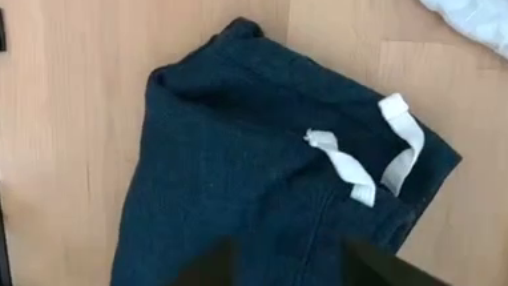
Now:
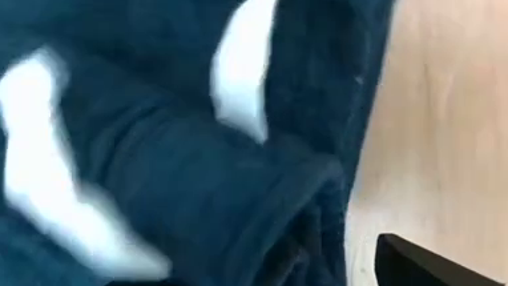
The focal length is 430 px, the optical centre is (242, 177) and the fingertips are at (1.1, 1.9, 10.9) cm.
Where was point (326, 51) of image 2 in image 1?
[416, 186]
